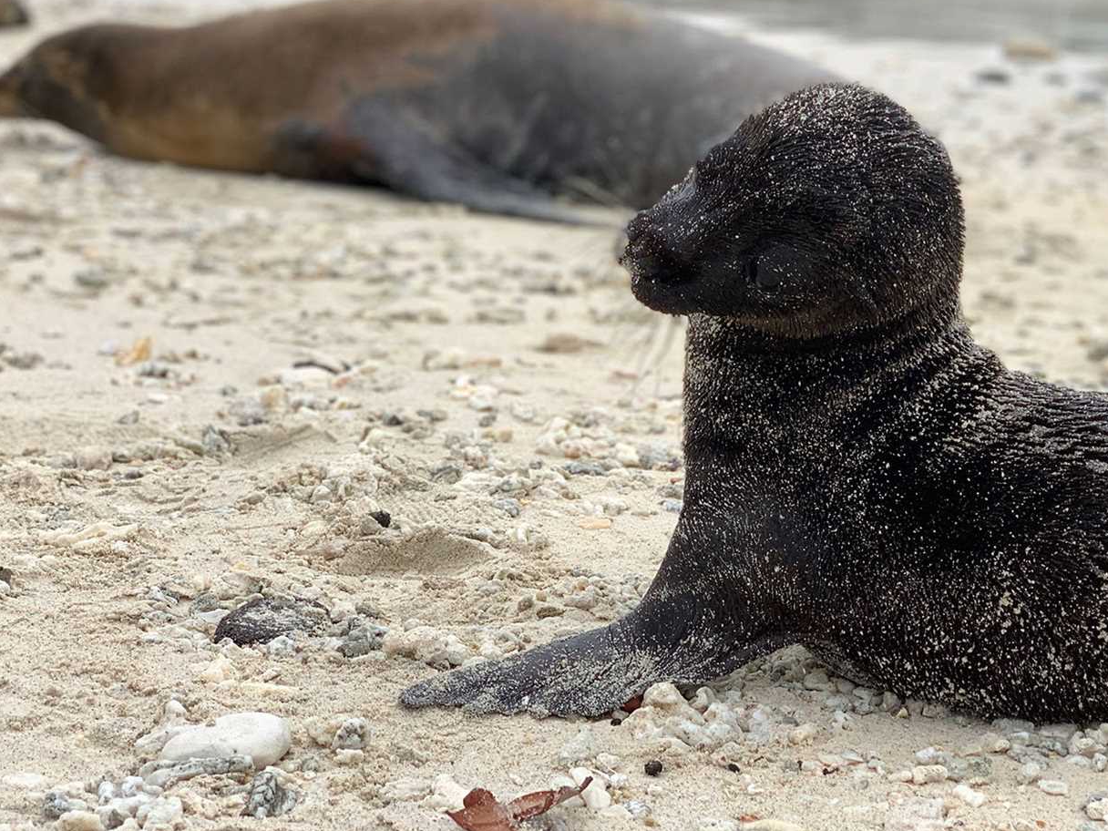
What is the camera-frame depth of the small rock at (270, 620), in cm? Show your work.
Edge pixels: (214, 633), (327, 614)
Real size parallel to the image plane ≈ 16.6 cm
Size in the image = √((327 − 214)² + (633 − 614)²) = 115 px
Focal length ≈ 2050 px
Depth = focal length × real size / size in the image = 2050 × 16.6 / 115 = 295.9 cm
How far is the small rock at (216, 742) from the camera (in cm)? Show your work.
Edge pixels: (167, 741), (291, 745)
Real size parallel to the image plane ≈ 15.4 cm
Size in the image = √((291 − 167)² + (745 − 741)²) = 124 px
Depth = focal length × real size / size in the image = 2050 × 15.4 / 124 = 254.6 cm
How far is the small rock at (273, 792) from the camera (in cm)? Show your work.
Edge pixels: (246, 794), (297, 794)
Real size parallel to the image plane ≈ 6.2 cm
Size in the image = 297 − 246 = 51 px
Depth = focal length × real size / size in the image = 2050 × 6.2 / 51 = 249.2 cm
